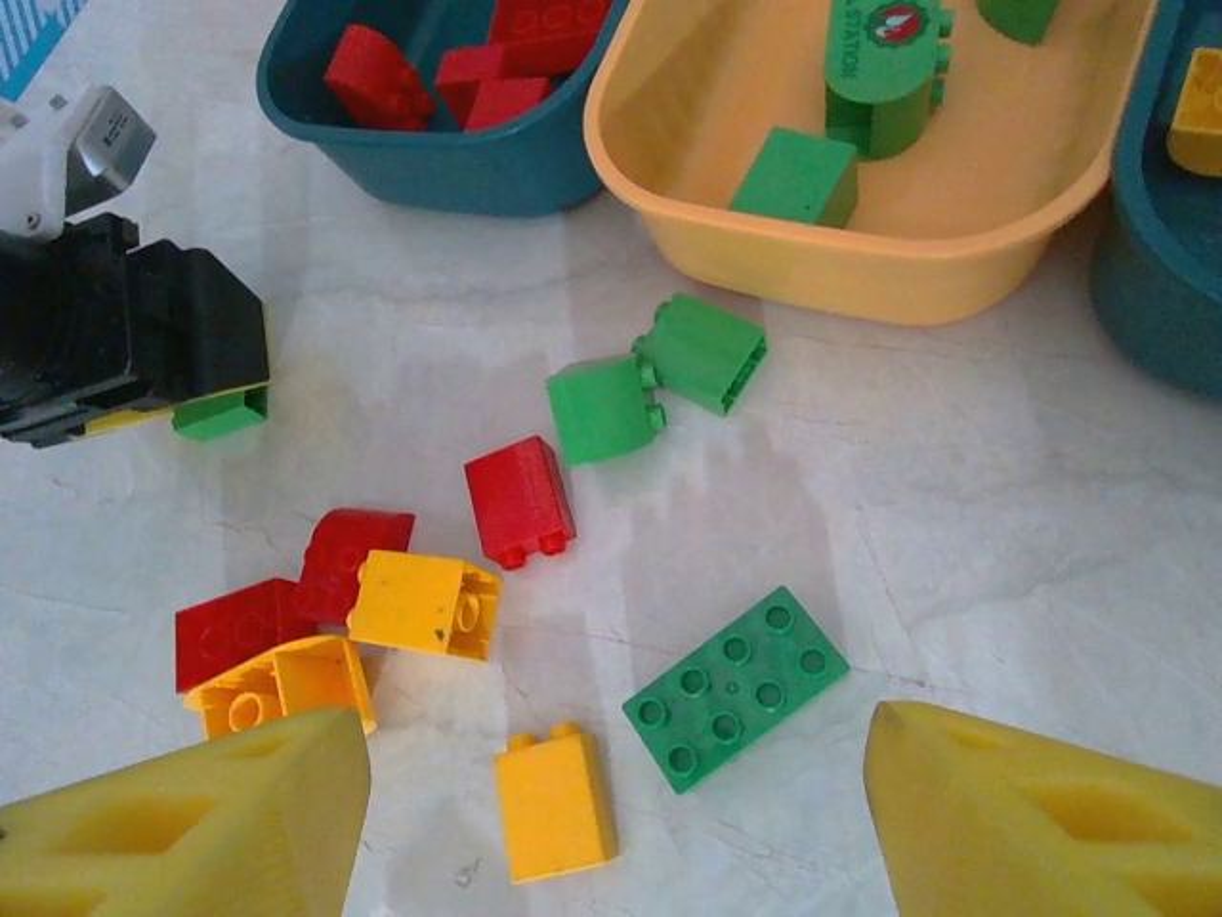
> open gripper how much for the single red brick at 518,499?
To grasp the single red brick at 518,499, the gripper must open about 34 millimetres.
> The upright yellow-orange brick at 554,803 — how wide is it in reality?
Width-wise, the upright yellow-orange brick at 554,803 comes in at 34 millimetres.
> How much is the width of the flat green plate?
The flat green plate measures 31 millimetres across.
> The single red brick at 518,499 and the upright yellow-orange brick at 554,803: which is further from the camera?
Of the single red brick at 518,499 and the upright yellow-orange brick at 554,803, the one with the larger depth is the single red brick.
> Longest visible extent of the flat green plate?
The overall length of the flat green plate works out to 63 millimetres.
